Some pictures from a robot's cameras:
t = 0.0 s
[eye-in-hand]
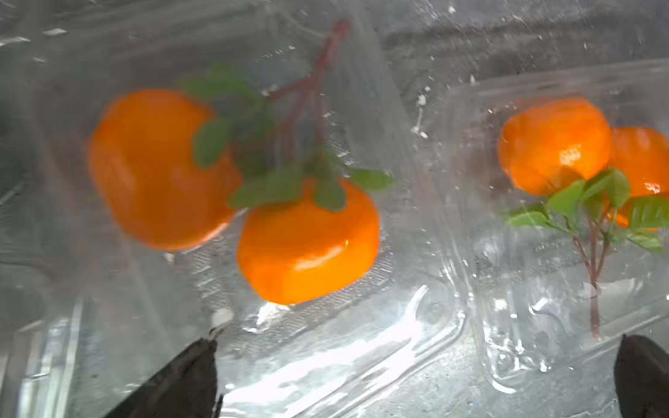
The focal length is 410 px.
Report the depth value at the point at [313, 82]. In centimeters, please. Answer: 23.3 cm
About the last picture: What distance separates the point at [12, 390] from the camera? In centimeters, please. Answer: 23.0 cm
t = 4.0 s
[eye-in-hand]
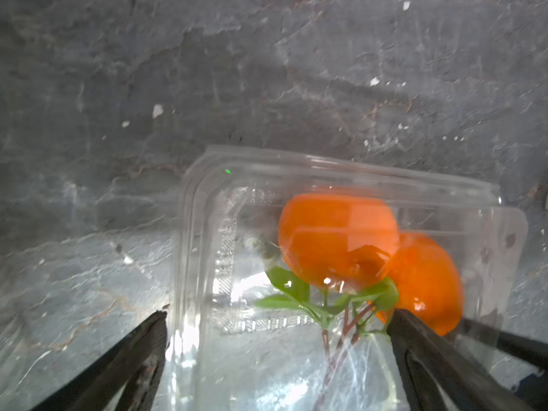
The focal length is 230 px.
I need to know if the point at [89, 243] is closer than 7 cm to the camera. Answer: no
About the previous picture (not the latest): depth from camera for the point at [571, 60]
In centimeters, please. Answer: 25.2 cm
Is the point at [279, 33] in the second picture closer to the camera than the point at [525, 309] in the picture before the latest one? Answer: yes
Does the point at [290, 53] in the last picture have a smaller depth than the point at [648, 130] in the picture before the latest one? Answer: yes
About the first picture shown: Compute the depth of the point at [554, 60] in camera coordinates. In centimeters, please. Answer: 25.0 cm
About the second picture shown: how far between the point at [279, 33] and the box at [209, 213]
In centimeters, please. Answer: 10.5 cm
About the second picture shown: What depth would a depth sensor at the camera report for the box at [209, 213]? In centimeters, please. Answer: 13.8 cm
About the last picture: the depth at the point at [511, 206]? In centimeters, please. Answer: 22.4 cm
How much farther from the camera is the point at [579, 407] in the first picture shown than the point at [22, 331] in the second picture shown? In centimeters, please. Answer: 14.6 cm
